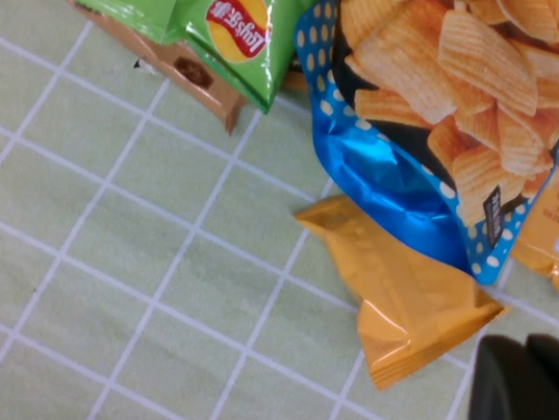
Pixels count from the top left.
Operator: At what distance from the camera does the point at [151, 318] appear?
Robot: 29.3cm.
Operator: What distance is the point at [270, 271] from the camera at?
Robot: 30.4cm.
Operator: Tell me how far into the scene the point at [229, 255] sits, measured from the camera.
Robot: 30.4cm.
Operator: Please give distance of the point at [270, 271] from the point at [206, 279].
Robot: 3.1cm.
